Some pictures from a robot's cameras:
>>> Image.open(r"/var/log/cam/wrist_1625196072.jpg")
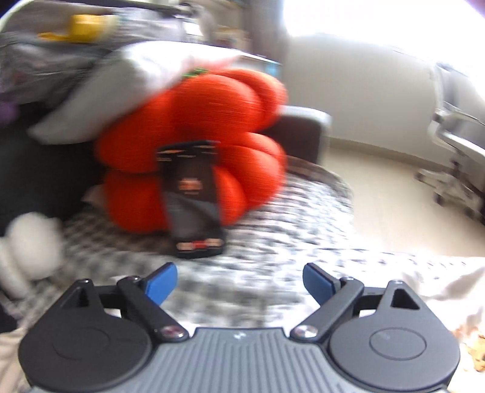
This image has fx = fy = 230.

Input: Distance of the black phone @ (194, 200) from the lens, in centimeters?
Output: 28.9
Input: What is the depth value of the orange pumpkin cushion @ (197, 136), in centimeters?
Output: 28.0
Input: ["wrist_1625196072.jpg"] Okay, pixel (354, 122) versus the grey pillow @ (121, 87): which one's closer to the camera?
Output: grey pillow @ (121, 87)
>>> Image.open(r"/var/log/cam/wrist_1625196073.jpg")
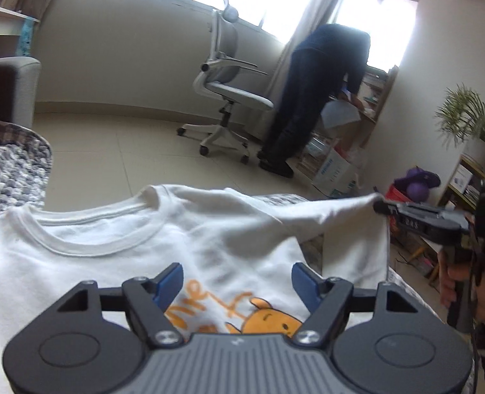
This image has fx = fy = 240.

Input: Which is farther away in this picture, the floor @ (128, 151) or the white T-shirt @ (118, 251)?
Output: floor
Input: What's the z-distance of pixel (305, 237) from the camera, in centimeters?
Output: 26.4
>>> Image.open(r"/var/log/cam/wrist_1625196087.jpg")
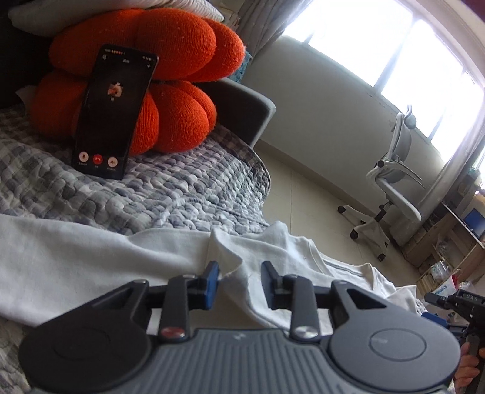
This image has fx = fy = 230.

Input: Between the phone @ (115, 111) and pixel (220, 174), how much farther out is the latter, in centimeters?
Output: 17.6
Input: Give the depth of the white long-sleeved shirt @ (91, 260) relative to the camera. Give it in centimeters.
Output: 15.2
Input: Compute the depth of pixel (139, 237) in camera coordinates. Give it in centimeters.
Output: 18.3
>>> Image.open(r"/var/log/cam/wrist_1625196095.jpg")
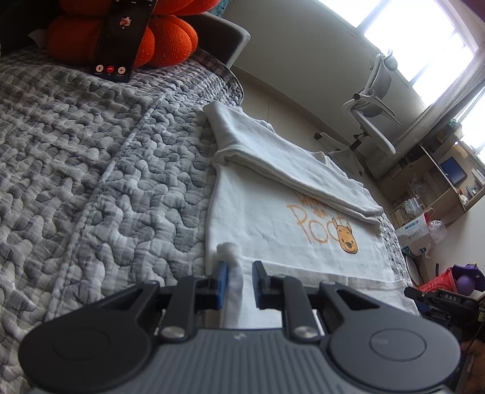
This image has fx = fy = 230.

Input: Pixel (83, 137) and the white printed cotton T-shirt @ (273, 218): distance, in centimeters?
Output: 23.6
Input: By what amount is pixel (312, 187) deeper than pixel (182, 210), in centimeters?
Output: 11.2
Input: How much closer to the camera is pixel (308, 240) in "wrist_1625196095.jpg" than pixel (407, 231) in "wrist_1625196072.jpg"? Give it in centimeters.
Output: 65.5
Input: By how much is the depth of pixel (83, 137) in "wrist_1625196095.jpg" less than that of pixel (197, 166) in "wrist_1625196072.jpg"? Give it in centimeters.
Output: 7.3
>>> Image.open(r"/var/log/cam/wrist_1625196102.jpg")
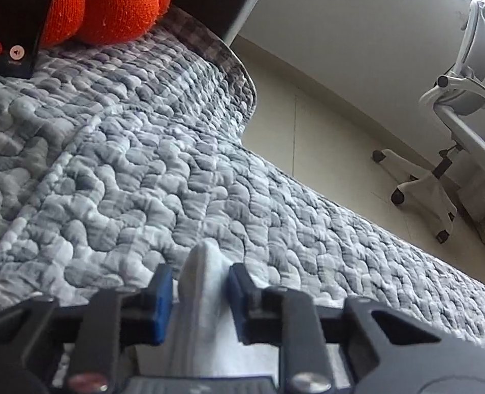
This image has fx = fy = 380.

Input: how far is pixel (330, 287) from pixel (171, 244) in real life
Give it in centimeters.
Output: 12.0
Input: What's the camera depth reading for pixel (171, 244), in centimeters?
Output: 20.9
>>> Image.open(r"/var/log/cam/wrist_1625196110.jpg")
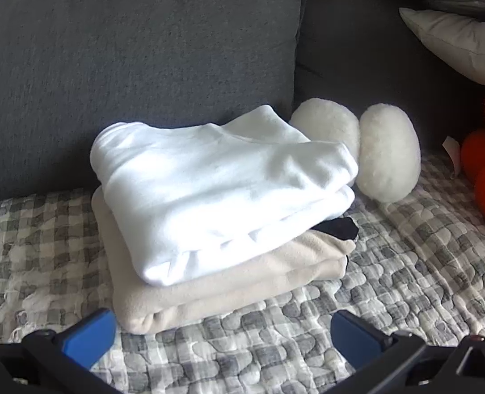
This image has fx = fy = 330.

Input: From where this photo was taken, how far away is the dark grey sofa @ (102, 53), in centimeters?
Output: 30.4
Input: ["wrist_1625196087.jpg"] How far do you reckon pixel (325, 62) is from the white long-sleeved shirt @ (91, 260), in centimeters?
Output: 211.7
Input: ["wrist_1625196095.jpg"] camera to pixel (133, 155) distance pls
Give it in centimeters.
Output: 20.7
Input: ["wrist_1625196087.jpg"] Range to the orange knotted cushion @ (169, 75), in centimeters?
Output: 27.5
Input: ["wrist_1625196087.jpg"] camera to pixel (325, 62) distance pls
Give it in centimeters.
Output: 154.0
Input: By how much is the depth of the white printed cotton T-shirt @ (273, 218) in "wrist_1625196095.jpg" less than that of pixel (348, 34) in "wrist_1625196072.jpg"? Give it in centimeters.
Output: 101.4
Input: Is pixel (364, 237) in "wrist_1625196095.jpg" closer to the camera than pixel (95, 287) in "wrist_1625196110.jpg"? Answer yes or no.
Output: no
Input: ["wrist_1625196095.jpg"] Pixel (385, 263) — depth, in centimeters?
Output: 33.9
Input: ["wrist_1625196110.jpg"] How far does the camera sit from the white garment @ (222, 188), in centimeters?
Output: 22.7
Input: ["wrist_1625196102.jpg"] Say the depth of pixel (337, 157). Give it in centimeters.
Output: 164.0
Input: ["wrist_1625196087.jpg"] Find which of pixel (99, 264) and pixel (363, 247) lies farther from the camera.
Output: pixel (363, 247)
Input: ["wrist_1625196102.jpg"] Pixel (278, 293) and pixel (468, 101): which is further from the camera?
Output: pixel (468, 101)
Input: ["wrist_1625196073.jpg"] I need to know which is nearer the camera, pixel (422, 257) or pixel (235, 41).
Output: pixel (422, 257)
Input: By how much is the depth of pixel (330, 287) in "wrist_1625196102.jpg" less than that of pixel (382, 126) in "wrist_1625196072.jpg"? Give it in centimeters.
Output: 132.5
